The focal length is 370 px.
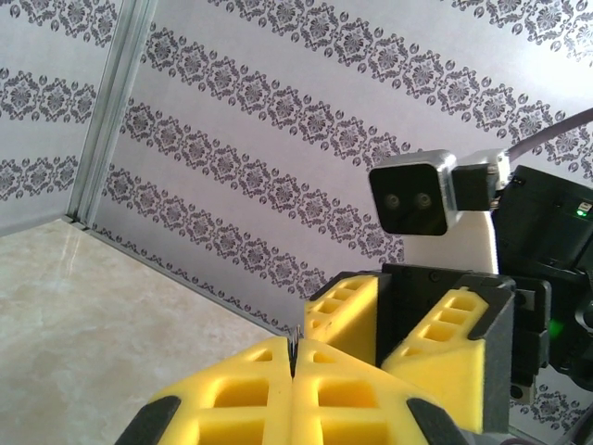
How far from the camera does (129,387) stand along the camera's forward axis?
1.341 ft

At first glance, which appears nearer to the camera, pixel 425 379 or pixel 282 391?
pixel 282 391

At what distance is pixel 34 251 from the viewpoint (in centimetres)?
54.2

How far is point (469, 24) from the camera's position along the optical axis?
532 mm

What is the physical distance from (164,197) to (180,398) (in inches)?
26.67

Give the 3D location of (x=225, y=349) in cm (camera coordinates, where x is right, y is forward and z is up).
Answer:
(-9.5, 53.2, -18.1)

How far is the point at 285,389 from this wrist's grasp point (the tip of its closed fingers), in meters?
0.027

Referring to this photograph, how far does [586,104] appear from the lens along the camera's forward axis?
1.733 feet

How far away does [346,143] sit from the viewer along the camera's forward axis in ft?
1.993

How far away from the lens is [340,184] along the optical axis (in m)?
0.626

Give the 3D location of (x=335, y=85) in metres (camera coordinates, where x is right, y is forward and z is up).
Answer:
(0.074, 0.590, 0.227)

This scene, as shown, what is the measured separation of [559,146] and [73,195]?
33.27 inches

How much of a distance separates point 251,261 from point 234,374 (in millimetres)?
625

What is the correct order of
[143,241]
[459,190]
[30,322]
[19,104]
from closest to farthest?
[459,190]
[30,322]
[19,104]
[143,241]

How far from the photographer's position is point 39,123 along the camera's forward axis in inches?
22.00

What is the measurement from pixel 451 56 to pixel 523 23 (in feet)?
0.332

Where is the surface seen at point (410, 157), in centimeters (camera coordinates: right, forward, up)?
(6.5, 19.5, 3.7)

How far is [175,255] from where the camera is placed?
723 mm

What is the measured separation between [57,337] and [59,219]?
0.977 feet

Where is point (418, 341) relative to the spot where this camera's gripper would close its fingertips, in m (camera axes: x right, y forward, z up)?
(0.048, 0.044, -0.010)

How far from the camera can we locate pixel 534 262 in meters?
0.223

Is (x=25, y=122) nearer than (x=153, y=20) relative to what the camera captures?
Yes

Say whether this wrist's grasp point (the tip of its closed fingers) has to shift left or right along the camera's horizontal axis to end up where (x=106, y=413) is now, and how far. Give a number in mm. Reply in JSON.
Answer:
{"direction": "left", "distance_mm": 190}

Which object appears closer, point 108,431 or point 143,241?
point 108,431

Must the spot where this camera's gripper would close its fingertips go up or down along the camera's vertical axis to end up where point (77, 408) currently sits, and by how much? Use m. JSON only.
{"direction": "down", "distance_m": 0.149}

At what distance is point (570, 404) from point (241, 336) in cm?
58.1

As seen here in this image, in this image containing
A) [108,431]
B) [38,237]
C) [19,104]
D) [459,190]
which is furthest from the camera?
[38,237]
